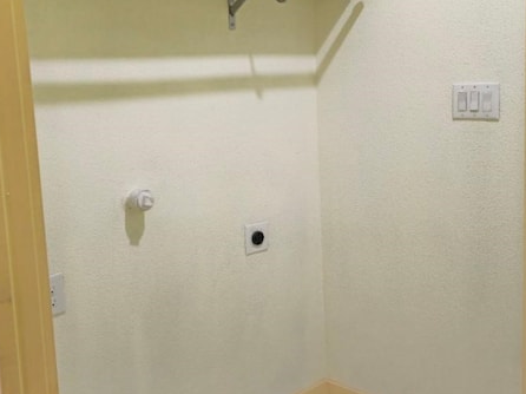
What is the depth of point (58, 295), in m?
1.878
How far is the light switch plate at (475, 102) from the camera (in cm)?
217.0
